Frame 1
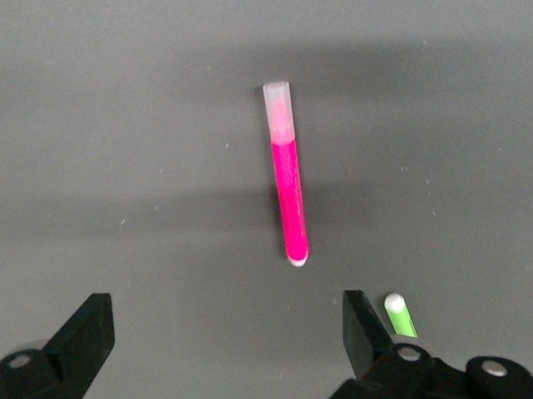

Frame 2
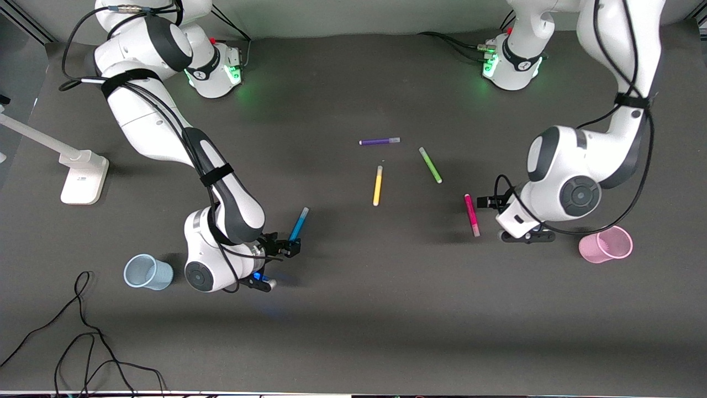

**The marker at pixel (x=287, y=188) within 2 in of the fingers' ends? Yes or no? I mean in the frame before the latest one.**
No

